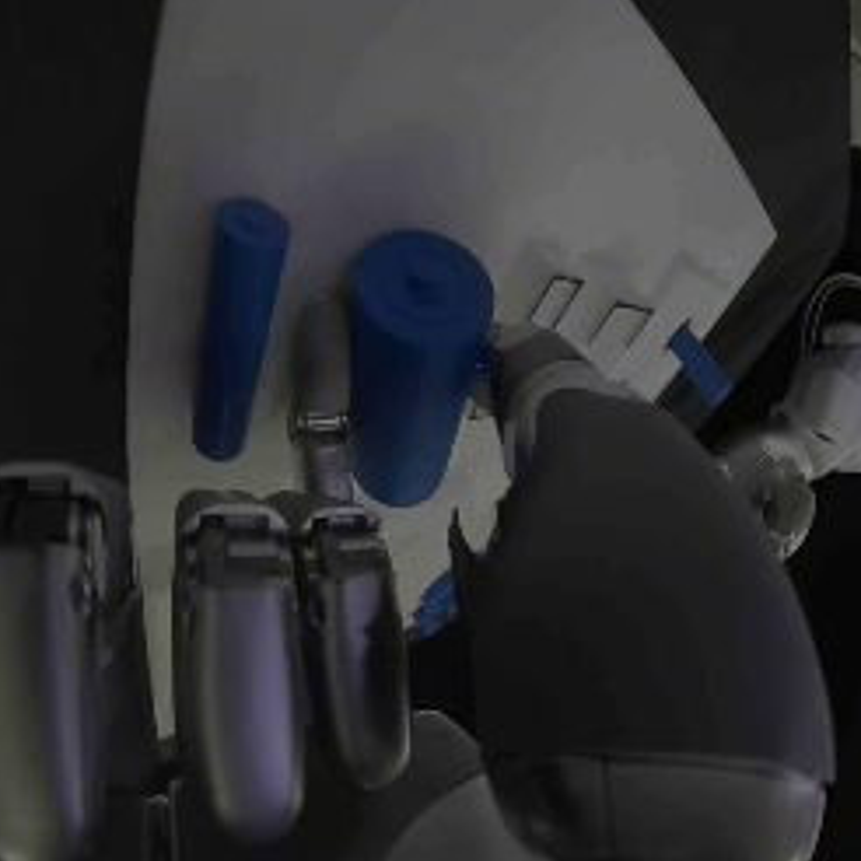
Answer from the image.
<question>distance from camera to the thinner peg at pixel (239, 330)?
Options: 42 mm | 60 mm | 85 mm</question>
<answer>85 mm</answer>
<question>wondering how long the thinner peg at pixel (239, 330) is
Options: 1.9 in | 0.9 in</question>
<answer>1.9 in</answer>
